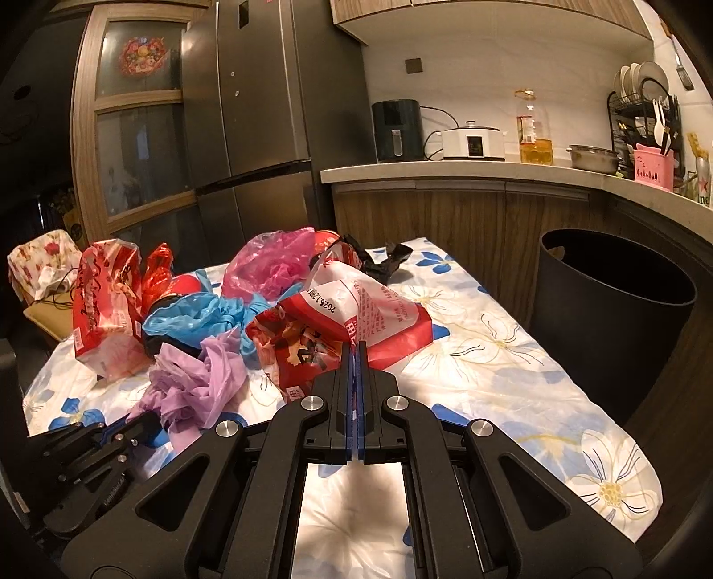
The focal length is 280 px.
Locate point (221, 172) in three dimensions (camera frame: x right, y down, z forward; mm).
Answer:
(-570, -481, 1002)

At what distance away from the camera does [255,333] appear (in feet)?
0.483

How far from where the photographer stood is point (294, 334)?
0.448ft

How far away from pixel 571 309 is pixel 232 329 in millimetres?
307

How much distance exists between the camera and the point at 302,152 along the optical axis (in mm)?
844

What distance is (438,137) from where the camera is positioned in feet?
3.547

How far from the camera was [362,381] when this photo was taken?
0.095 metres

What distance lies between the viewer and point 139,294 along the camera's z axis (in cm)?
26.7

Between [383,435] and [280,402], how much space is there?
0.483 ft

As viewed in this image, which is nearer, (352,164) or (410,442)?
(410,442)

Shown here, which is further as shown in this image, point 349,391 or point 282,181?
point 282,181

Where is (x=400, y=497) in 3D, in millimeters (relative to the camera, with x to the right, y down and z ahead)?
(27, 123, 118)

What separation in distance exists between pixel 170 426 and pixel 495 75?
1.585m

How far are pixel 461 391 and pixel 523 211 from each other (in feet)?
2.450

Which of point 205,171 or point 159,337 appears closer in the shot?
point 159,337

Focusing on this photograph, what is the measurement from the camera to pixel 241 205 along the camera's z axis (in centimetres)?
102.7

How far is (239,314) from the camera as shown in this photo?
0.846 ft

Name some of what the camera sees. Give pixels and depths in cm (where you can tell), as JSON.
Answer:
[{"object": "kitchen counter", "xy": [468, 172], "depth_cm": 71.9}, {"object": "black round bin", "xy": [615, 312]}, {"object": "grey fridge", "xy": [259, 134], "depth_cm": 83.9}]
